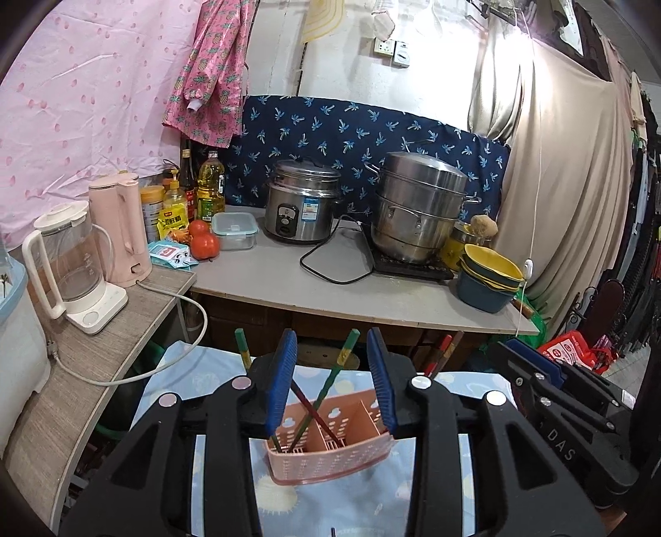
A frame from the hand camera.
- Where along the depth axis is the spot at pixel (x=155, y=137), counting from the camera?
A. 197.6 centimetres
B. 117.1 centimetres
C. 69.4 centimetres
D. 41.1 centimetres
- C
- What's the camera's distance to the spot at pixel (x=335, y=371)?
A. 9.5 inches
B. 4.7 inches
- A
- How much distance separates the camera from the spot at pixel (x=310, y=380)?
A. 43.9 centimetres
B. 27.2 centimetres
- A
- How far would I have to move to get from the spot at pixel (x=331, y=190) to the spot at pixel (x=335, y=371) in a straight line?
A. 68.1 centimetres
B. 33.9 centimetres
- A
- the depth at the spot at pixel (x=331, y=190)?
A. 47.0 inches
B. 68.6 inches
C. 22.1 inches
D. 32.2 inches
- D
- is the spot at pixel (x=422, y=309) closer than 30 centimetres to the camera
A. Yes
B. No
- B
